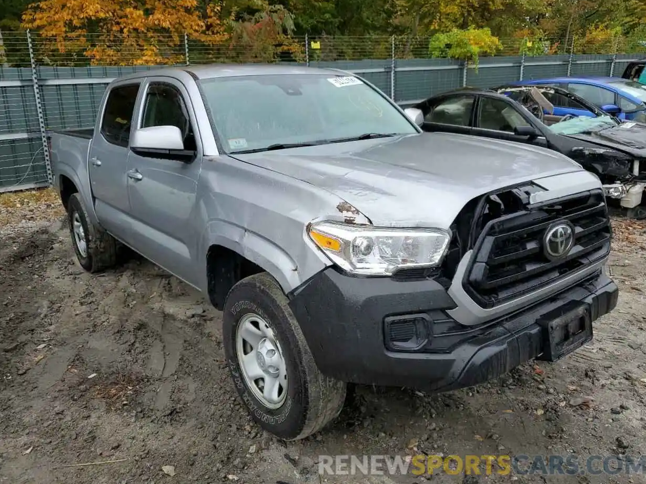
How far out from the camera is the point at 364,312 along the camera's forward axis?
2432 mm

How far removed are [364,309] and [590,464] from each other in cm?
144

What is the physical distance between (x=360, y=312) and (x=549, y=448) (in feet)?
4.46

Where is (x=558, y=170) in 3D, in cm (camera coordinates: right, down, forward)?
(122, -37, 300)

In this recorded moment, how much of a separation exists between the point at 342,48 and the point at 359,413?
46.0 feet

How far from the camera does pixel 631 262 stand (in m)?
5.71

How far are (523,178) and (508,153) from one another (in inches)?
20.9

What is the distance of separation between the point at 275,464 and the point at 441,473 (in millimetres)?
817

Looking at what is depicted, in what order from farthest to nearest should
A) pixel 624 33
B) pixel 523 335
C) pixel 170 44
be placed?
pixel 624 33 → pixel 170 44 → pixel 523 335

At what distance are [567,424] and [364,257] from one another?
1618mm

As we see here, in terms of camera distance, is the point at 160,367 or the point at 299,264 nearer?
the point at 299,264

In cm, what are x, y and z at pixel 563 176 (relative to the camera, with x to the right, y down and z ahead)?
(122, -34, 296)

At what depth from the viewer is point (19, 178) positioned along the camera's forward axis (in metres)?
9.96

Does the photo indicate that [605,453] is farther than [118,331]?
No

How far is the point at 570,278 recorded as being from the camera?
2.92 m

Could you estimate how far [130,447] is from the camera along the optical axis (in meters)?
3.09

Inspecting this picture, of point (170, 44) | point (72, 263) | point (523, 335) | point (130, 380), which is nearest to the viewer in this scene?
point (523, 335)

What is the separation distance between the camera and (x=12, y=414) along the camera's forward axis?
11.3ft

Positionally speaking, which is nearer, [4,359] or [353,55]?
[4,359]

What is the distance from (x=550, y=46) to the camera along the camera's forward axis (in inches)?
1097

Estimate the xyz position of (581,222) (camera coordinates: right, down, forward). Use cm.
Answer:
(134, -10, 300)

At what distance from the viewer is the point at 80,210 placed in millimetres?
5574

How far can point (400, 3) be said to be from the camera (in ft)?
78.5
